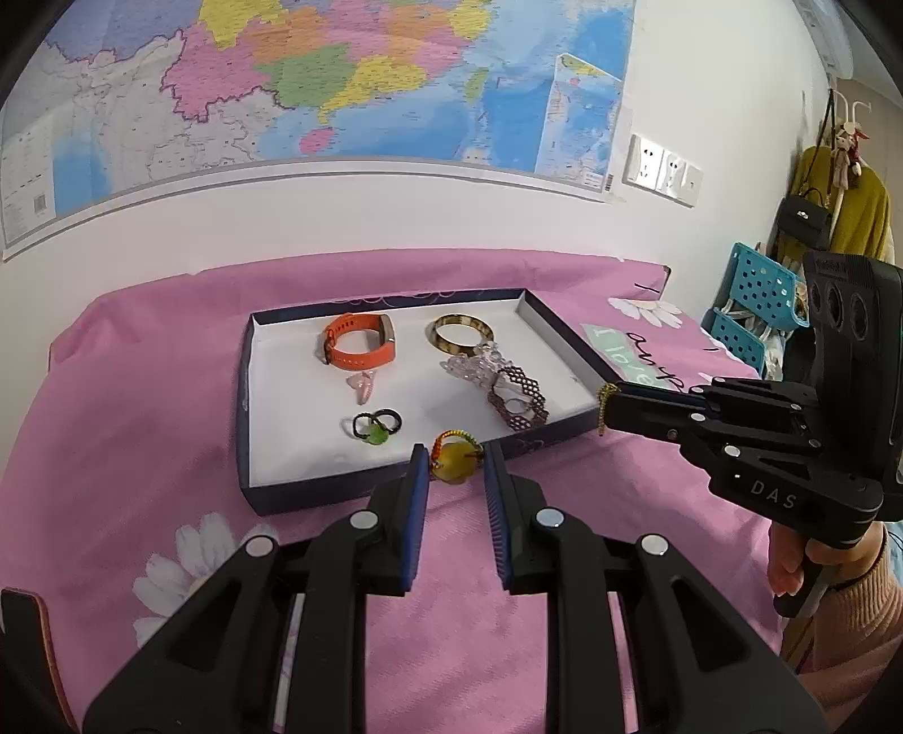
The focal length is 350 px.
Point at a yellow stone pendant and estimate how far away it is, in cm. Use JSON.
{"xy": [453, 467], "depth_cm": 12.1}
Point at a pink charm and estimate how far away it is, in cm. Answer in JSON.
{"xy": [362, 387], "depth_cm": 26.3}
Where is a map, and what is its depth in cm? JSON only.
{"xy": [316, 79], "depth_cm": 24.2}
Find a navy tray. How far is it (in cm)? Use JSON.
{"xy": [294, 492], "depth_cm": 16.6}
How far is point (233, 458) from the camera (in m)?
0.195
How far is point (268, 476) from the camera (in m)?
0.190
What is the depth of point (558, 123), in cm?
36.7
